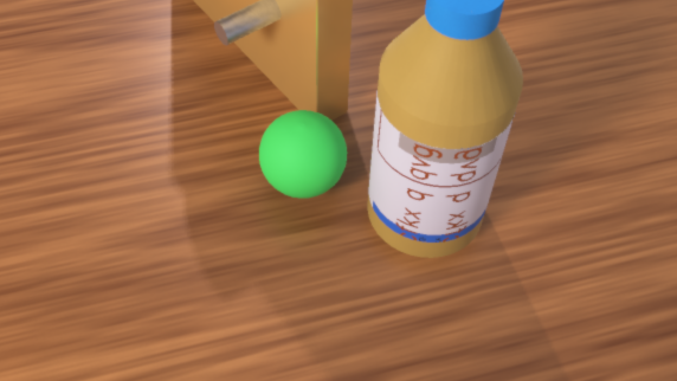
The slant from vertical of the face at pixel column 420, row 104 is 31 deg.
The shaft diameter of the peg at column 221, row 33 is 14 mm.
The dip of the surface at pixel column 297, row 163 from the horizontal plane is 51 deg.
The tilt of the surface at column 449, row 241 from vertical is 1 deg.
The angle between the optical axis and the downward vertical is 36 deg.
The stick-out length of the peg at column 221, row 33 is 34 mm.
